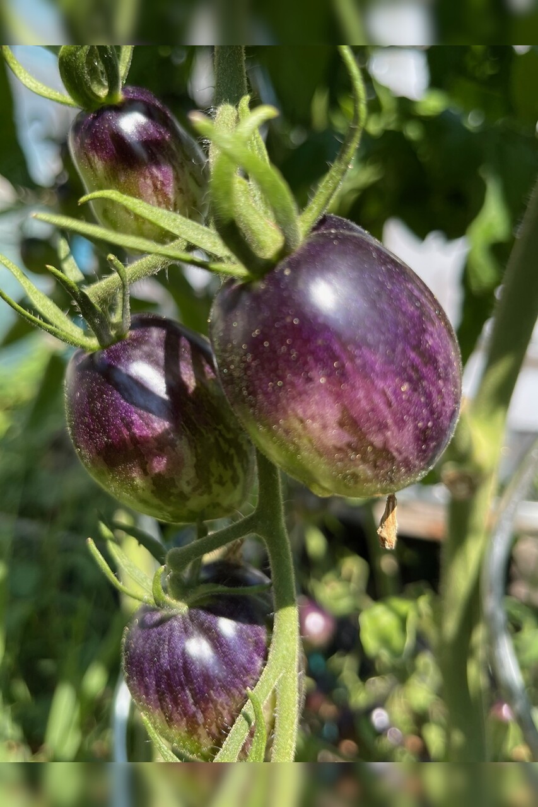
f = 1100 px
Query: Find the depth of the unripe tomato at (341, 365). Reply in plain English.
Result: The unripe tomato at (341, 365) is at a depth of 157 mm.
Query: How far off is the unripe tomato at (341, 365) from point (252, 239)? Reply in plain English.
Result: Point (252, 239) and the unripe tomato at (341, 365) sit about 22 mm from each other.
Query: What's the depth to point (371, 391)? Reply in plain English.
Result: Point (371, 391) appears at a camera distance of 159 mm.
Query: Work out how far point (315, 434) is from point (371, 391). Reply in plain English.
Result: The Euclidean distance from point (315, 434) to point (371, 391) measures 11 mm.
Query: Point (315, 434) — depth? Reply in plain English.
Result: Point (315, 434) has a depth from the camera of 162 mm.
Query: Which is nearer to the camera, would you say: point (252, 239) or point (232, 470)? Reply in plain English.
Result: Looking at point (252, 239) and point (232, 470), the camera sits closer to point (252, 239).
